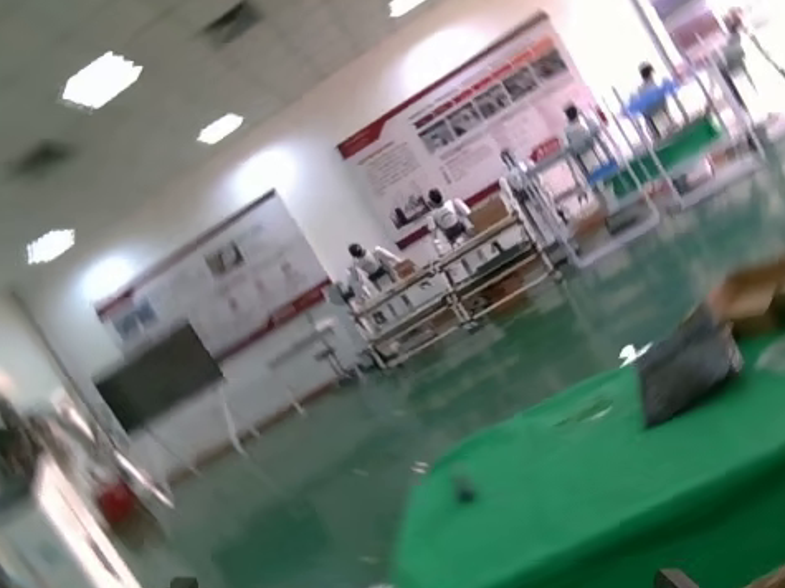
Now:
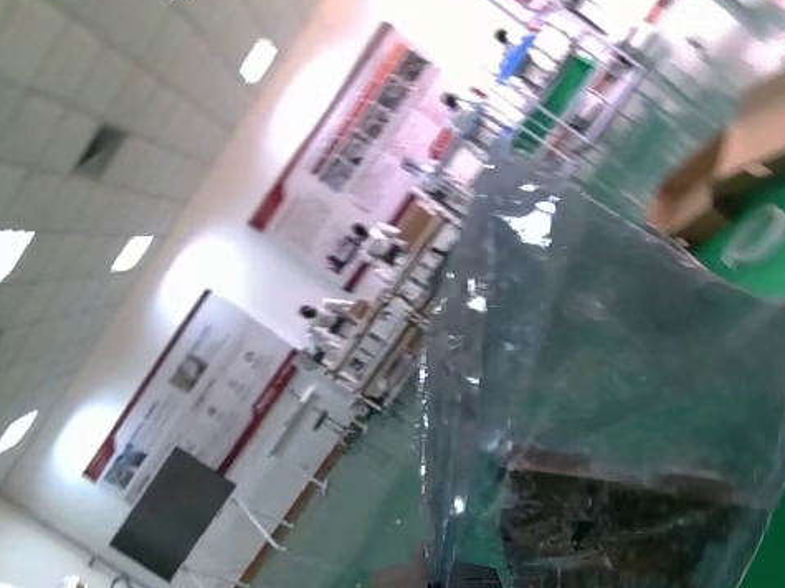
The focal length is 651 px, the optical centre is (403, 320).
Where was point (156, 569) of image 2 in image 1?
[121, 419]
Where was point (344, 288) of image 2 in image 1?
[398, 244]
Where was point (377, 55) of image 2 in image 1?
[522, 39]
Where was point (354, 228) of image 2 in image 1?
[431, 193]
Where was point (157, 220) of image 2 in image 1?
[256, 108]
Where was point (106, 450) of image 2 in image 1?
[124, 297]
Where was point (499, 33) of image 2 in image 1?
[645, 68]
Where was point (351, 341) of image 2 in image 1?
[383, 294]
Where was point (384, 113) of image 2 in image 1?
[504, 97]
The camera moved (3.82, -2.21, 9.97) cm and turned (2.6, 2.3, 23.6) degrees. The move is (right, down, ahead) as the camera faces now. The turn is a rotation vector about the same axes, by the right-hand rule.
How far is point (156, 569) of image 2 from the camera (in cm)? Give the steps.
Same point in image 1: (121, 419)
Lens distortion: small
Without the rotation = (121, 419) rotated by (-2.6, -2.3, -23.6) degrees = (158, 564)
Parallax in y = 564 - 569 = -5 px, too small to triangulate
Depth by eye ≈ 782.2 cm
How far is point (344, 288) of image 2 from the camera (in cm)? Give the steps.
Same point in image 1: (398, 244)
Lens distortion: small
Without the rotation = (398, 244) rotated by (-2.6, -2.3, -23.6) degrees = (349, 286)
Parallax in x = 349 - 344 = 5 px, too small to triangulate
Depth by eye ≈ 817.3 cm
